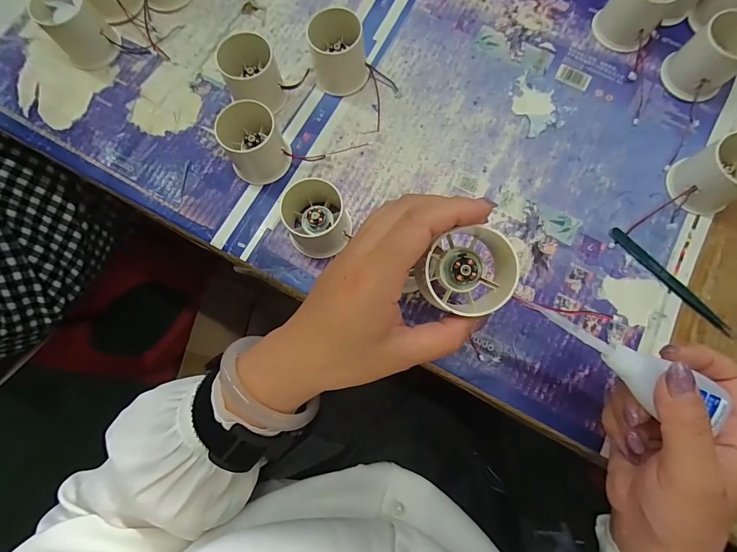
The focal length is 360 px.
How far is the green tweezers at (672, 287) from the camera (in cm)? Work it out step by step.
Opposite edges: (610, 229), (731, 336)
Physical size across the view ~ 14.2 cm
Size in pixels = sqrt((731 - 610)**2 + (336 - 229)**2) = 162 px
Distance from the camera = focal length * physical size / size in pixels = 360 * 14.2 / 162 = 31.6 cm
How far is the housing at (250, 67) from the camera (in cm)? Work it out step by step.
Opposite edges: (243, 32), (273, 112)
Physical size across the view ~ 8.0 cm
Size in pixels = sqrt((273 - 243)**2 + (112 - 32)**2) = 85 px
Distance from the camera = focal length * physical size / size in pixels = 360 * 8.0 / 85 = 33.9 cm
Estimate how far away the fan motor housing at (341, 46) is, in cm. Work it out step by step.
Opposite edges: (330, 7), (345, 96)
Physical size across the view ~ 8.6 cm
Size in pixels = sqrt((345 - 330)**2 + (96 - 7)**2) = 90 px
Distance from the camera = focal length * physical size / size in pixels = 360 * 8.6 / 90 = 34.4 cm
